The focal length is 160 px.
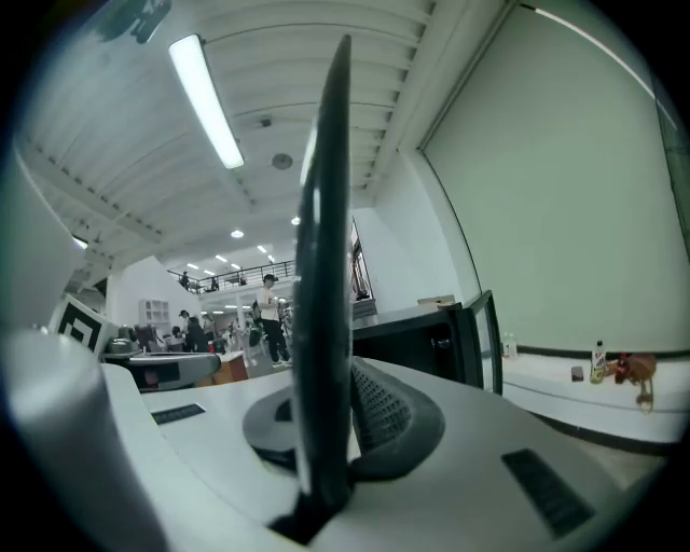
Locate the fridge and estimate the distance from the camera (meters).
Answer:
(415, 336), 0.474 meters

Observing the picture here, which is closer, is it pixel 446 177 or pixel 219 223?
pixel 446 177

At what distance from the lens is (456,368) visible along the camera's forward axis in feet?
1.354

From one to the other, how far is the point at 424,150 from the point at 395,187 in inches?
23.78

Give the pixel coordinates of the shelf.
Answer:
(155, 312)

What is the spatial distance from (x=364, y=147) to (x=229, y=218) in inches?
95.99

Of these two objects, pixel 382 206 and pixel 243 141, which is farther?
pixel 382 206

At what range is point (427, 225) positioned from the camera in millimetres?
1586

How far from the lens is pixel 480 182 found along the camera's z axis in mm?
1054

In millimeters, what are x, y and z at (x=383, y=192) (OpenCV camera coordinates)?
(566, -1339, 2386)

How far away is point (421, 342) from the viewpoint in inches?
18.60

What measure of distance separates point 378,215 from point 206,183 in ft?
8.990

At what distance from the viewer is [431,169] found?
1550mm

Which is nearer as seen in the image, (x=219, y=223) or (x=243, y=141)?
(x=243, y=141)

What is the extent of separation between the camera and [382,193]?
2433mm

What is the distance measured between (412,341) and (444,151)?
188.5cm

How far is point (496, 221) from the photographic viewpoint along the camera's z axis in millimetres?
1020

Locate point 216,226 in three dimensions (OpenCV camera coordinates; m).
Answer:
(-2.287, -0.879, 2.345)

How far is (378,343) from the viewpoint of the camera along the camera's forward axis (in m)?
0.500
